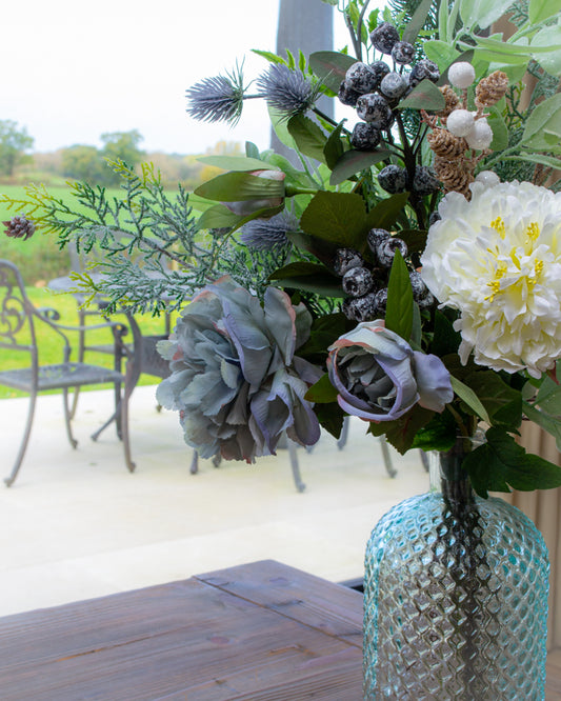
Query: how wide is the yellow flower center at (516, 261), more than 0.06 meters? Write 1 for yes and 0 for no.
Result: 0
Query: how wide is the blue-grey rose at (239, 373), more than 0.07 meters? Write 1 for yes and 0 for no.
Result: 1
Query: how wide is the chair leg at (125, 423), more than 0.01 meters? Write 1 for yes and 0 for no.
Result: 1
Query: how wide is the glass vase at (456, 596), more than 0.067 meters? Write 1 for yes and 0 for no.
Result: 1
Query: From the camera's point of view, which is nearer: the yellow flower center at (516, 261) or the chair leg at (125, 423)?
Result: yellow flower center
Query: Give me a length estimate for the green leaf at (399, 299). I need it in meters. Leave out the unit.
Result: 0.061
